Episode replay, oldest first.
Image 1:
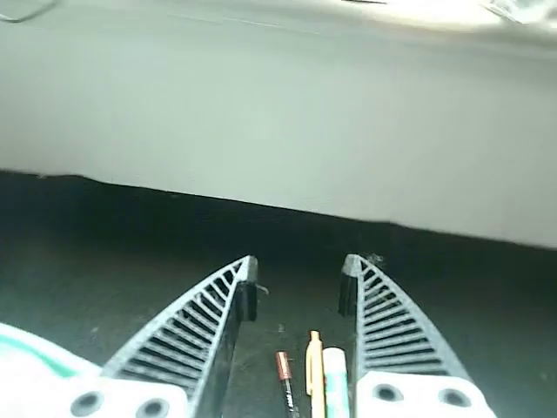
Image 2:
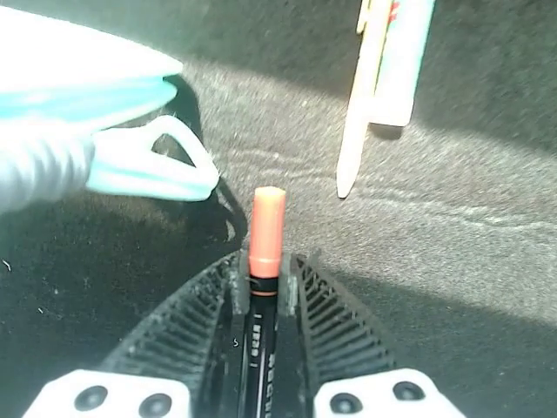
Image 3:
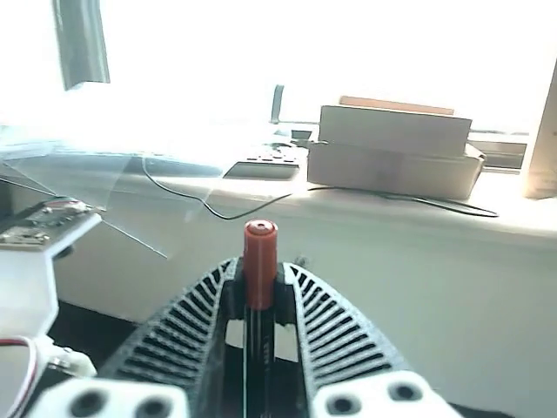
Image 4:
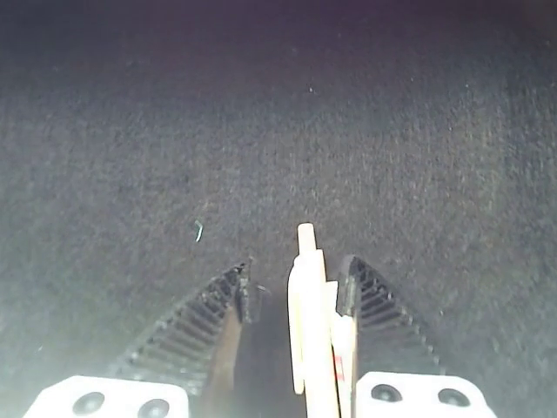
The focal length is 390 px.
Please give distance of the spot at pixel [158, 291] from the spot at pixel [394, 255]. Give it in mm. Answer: 101
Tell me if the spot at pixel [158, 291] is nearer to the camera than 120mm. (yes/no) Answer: No
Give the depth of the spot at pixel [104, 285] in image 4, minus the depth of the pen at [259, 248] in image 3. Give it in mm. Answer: 40
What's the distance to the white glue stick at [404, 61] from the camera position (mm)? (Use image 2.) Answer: 213
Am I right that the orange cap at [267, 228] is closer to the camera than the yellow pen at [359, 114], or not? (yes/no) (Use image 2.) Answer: Yes
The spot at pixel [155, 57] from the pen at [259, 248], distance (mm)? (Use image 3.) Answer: 910
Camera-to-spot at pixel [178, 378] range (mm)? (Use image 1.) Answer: 86
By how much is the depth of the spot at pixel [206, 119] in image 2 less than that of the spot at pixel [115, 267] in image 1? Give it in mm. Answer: 209
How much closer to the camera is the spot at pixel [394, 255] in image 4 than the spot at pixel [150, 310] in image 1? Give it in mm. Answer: 238
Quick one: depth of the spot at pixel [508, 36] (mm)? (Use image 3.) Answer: 708
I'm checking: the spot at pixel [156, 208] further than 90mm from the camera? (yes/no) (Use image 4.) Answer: Yes
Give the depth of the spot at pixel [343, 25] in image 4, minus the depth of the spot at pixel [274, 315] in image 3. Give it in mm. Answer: 47
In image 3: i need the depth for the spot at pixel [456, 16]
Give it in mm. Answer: 722
